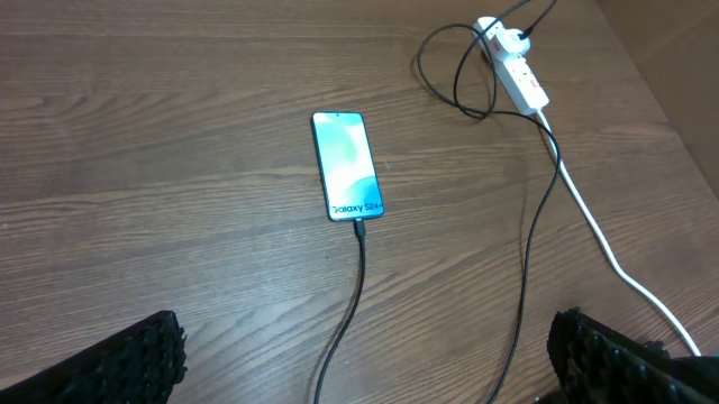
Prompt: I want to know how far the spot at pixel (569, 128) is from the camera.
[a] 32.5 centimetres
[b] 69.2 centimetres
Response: b

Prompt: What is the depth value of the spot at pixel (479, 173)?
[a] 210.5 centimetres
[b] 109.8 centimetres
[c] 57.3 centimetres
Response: c

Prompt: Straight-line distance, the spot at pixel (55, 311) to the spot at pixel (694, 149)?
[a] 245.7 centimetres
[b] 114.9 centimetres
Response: b

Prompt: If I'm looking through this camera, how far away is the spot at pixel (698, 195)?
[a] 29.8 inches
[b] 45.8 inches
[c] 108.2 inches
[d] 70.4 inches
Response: a

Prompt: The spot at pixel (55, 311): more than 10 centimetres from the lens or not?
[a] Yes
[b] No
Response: a

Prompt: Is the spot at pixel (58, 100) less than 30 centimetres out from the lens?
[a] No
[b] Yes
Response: a

